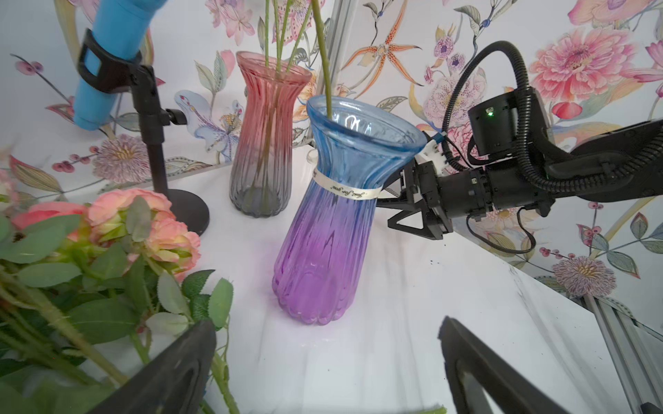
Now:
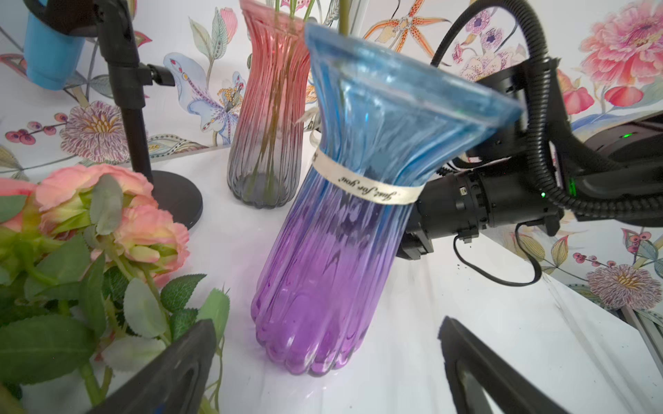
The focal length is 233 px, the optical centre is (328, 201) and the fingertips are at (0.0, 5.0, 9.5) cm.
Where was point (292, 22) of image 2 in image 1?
[278, 73]
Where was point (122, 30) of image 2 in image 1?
[150, 89]
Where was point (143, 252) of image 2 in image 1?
[166, 254]
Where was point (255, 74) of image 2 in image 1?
[250, 110]
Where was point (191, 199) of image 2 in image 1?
[200, 211]
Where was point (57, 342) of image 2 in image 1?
[113, 317]
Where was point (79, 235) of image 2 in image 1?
[117, 243]
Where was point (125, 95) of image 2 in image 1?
[149, 135]
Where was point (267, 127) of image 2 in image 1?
[261, 149]
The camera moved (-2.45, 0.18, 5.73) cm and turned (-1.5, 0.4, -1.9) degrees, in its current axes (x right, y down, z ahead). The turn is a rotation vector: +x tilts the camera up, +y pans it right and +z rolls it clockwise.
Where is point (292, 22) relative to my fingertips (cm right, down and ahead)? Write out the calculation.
Match in image 1: (278, 73)
Lens distortion: small
With the camera's turn undone = (278, 73) rotated by (1.5, -0.4, 1.9) degrees = (280, 63)
Parallax in y = 63 - 22 = 41 px
Pixels from centre = 63 - 201 = -138 px
Depth = (focal length · move down - pixels from centre · move ahead) / parallax = (233 · 0.18 - (-138) · 5.73) / 41 = (41.94 - (-790.74)) / 41 = 832.68 / 41 = 20.3 cm
Right of the camera ≈ -3.1 cm
Down from the camera ≈ -14.7 cm
From the fingertips = (right, down, depth) - fingertips = (-3.1, -14.7, 20.3) - (0.0, 5.0, 9.5) = (-3.1, -19.7, 10.8) cm
Between the fingers? no
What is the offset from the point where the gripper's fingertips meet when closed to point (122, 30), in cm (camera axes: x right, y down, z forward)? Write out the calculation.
Match in image 1: (150, 89)
Lens distortion: small
With the camera's turn undone = (150, 89) rotated by (1.5, -0.4, 1.9) degrees = (149, 75)
Parallax in y = 75 - 30 = 45 px
Pixels from centre = 75 - 201 = -126 px
Depth = (focal length · move down - pixels from centre · move ahead) / parallax = (233 · 0.18 - (-126) · 5.73) / 45 = (41.94 - (-721.98)) / 45 = 763.92 / 45 = 17.0 cm
Right of the camera ≈ -15.1 cm
Down from the camera ≈ -11.8 cm
From the fingertips = (right, down, depth) - fingertips = (-15.1, -11.8, 17.0) - (0.0, 5.0, 9.5) = (-15.1, -16.8, 7.5) cm
Between the fingers? no
